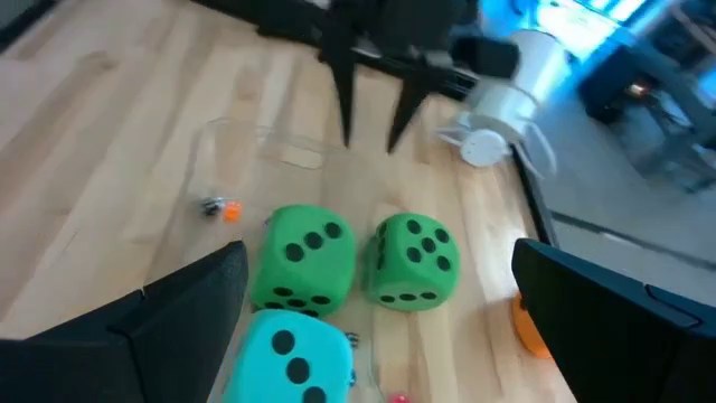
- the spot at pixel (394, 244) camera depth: 35.2 centimeters.
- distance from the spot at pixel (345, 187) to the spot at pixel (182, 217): 19.6 centimeters.
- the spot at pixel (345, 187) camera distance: 47.3 centimeters.
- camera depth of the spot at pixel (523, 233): 55.7 centimeters.
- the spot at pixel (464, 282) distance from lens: 45.8 centimeters.
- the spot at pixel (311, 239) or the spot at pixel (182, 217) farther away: The spot at pixel (182, 217).
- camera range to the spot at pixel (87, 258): 31.4 centimeters.
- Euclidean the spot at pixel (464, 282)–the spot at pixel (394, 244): 15.8 centimeters.
